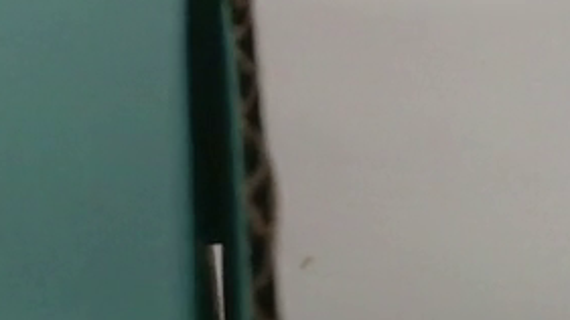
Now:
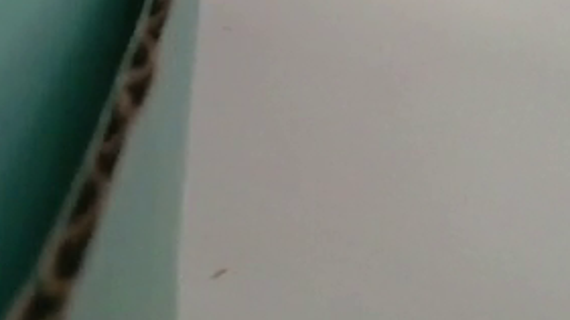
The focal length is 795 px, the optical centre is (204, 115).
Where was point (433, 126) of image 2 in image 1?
[448, 67]
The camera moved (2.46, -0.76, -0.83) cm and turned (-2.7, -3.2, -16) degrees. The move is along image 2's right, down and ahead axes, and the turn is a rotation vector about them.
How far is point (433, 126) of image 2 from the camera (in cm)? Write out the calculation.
In image 1: (448, 67)
Lens distortion: small
Without the rotation = (448, 67) rotated by (2.7, 3.2, 16) degrees = (507, 105)
Disparity in x = 507 - 433 = 74 px
Pixels from centre = 507 - 204 = 303 px
Depth = (focal length · move right - pixels from centre · move ahead) / disparity = (795 · 2.46 - 303 · (-0.83)) / 74 = (1955.7 - (-251.49)) / 74 = 2207.19 / 74 = 29.8 cm
